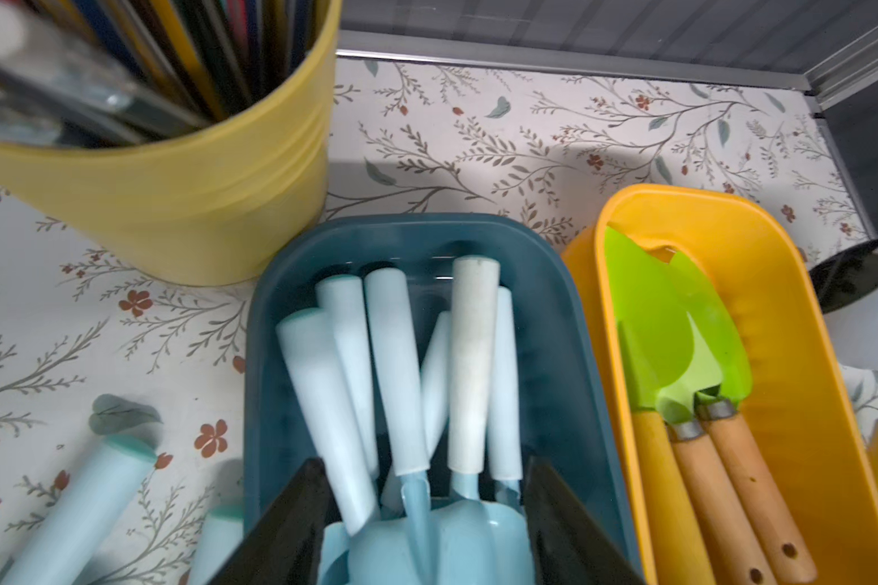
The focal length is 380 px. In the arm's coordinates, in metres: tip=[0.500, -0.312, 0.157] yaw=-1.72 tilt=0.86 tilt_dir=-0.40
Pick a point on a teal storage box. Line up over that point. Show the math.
Teal storage box: at (261, 362)
Spot straight below the gripper: (366, 445)
Gap right in the picture ≈ -0.048 m
Gap up in the picture ≈ 0.033 m
Picture right, in the arm's axes = (cos(yaw), sin(yaw)) = (cos(-1.72), sin(-1.72)) = (-0.149, -0.989)
Picture up, in the arm's axes = (-sin(yaw), cos(yaw)) = (0.989, -0.149)
Move = gap right · picture right + gap up · picture up = -0.048 · (-0.149, -0.989) + 0.033 · (0.989, -0.149) = (0.040, 0.043) m
Goal = tip + move = (0.500, -0.312) + (0.040, 0.043) = (0.540, -0.269) m
Distance to move = √(0.040² + 0.043²) = 0.059 m
Lined up already (within 0.02 m)? 0.059 ≥ 0.02, so no
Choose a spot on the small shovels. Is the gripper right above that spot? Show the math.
Small shovels: at (399, 369)
Spot straight below the gripper: (366, 445)
Gap right in the picture ≈ 0.015 m
Gap up in the picture ≈ 0.034 m
Picture right, in the arm's axes = (cos(yaw), sin(yaw)) = (cos(-1.72), sin(-1.72)) = (-0.149, -0.989)
Picture up, in the arm's axes = (-sin(yaw), cos(yaw)) = (0.989, -0.149)
Move = gap right · picture right + gap up · picture up = 0.015 · (-0.149, -0.989) + 0.034 · (0.989, -0.149) = (0.031, -0.020) m
Goal = tip + move = (0.500, -0.312) + (0.031, -0.020) = (0.531, -0.332) m
Distance to move = √(0.031² + (-0.020)²) = 0.037 m
Lined up (within 0.02 m)? 0.037 ≥ 0.02, so no
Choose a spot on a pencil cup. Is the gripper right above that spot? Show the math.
Pencil cup: at (185, 205)
Spot straight below the gripper: (366, 445)
Gap right in the picture ≈ -0.064 m
Gap up in the picture ≈ 0.062 m
Picture right, in the arm's axes = (cos(yaw), sin(yaw)) = (cos(-1.72), sin(-1.72)) = (-0.149, -0.989)
Picture up, in the arm's axes = (-sin(yaw), cos(yaw)) = (0.989, -0.149)
Move = gap right · picture right + gap up · picture up = -0.064 · (-0.149, -0.989) + 0.062 · (0.989, -0.149) = (0.071, 0.054) m
Goal = tip + move = (0.500, -0.312) + (0.071, 0.054) = (0.571, -0.258) m
Distance to move = √(0.071² + 0.054²) = 0.089 m
Lined up (within 0.02 m)? 0.089 ≥ 0.02, so no
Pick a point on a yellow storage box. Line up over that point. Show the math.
Yellow storage box: at (799, 345)
Spot straight below the gripper: (366, 445)
Gap right in the picture ≈ 0.275 m
Gap up in the picture ≈ 0.052 m
Picture right, in the arm's axes = (cos(yaw), sin(yaw)) = (cos(-1.72), sin(-1.72)) = (-0.149, -0.989)
Picture up, in the arm's axes = (-sin(yaw), cos(yaw)) = (0.989, -0.149)
Move = gap right · picture right + gap up · picture up = 0.275 · (-0.149, -0.989) + 0.052 · (0.989, -0.149) = (0.010, -0.280) m
Goal = tip + move = (0.500, -0.312) + (0.010, -0.280) = (0.510, -0.592) m
Distance to move = √(0.010² + (-0.280)²) = 0.280 m
Lined up already (within 0.02 m)? 0.280 ≥ 0.02, so no
